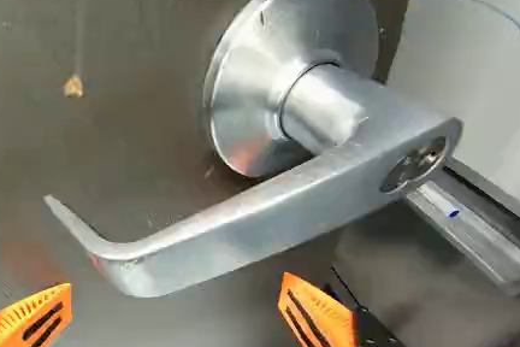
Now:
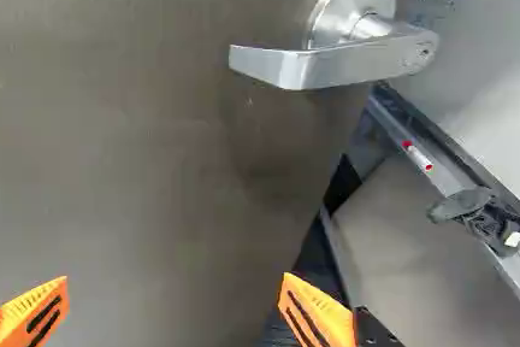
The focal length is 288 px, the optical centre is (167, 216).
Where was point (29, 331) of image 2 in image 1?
on the gripper
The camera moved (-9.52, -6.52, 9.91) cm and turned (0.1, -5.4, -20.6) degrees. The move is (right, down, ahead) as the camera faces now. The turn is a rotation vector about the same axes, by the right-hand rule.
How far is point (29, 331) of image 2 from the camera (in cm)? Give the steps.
Same point in image 1: it moves with the camera, so can't triangulate
Depth by eye: about 14.2 cm
